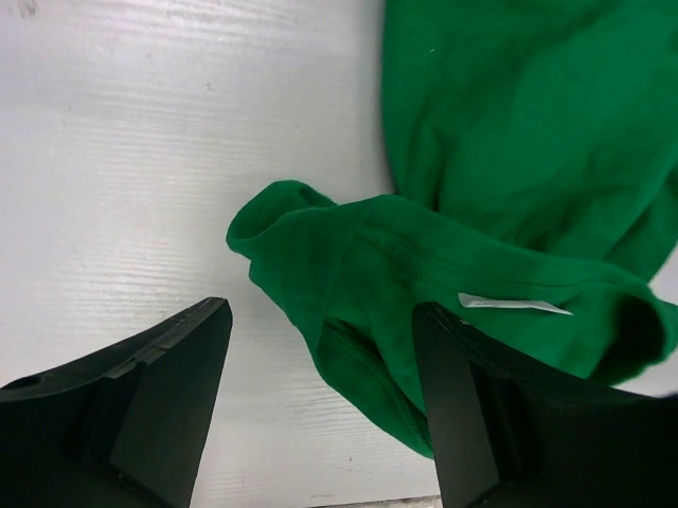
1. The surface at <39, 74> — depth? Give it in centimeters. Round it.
18
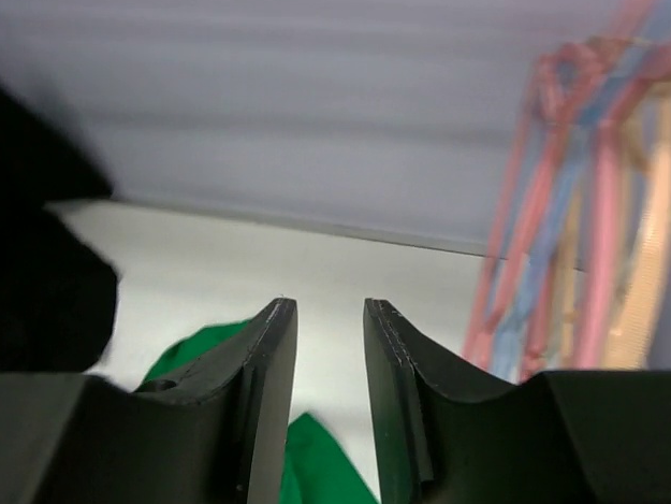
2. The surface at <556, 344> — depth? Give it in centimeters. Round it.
27
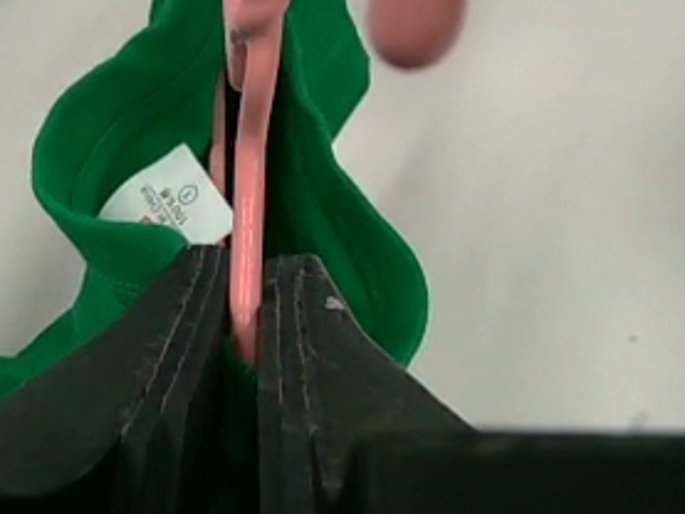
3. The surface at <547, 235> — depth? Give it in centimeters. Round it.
55
